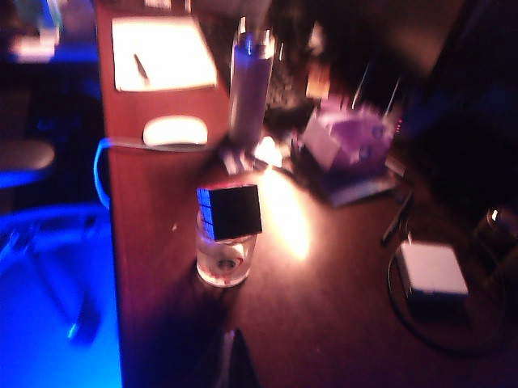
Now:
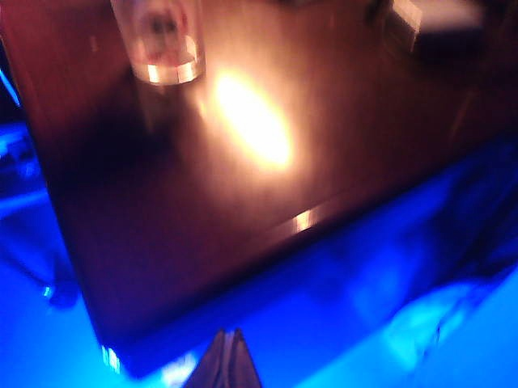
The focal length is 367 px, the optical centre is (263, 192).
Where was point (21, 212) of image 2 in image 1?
[67, 245]
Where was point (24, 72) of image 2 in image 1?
[122, 246]
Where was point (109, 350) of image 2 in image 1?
out of view
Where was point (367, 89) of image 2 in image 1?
[361, 332]
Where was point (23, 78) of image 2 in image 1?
[121, 254]
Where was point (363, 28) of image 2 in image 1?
[376, 254]
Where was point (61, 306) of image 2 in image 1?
[80, 345]
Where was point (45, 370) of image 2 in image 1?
out of view
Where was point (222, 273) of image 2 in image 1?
out of view
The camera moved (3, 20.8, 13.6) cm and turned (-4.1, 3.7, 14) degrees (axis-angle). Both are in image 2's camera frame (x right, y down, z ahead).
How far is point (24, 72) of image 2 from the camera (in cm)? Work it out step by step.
Same point in image 1: (122, 246)
Lens distortion: small
Without the rotation = (122, 246) rotated by (4.1, -3.7, -14) degrees = (111, 256)
Parallax in y = 256 − 72 = 184 px
Pixels from centre = 256 − 192 = 64 px
Depth = (focal length × move down − pixels from centre × move ahead) / parallax = (367 × 20.8 − 64 × 13.6) / 184 = (7633.6 − 870.4) / 184 = 6763.2 / 184 = 36.8 cm
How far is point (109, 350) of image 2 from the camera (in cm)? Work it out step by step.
Same point in image 1: out of view, so can't triangulate
Estimated depth ≈ 18.2 cm
